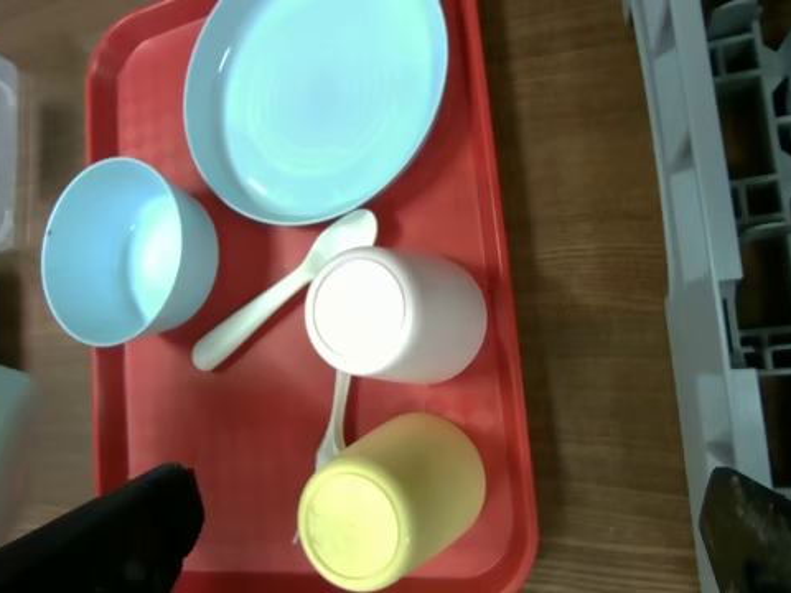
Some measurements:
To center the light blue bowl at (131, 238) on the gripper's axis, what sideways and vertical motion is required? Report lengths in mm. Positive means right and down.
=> [-227, 49]
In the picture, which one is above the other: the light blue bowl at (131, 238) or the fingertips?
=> the light blue bowl at (131, 238)
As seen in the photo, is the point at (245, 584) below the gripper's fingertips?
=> yes
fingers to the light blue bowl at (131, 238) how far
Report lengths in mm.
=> 370
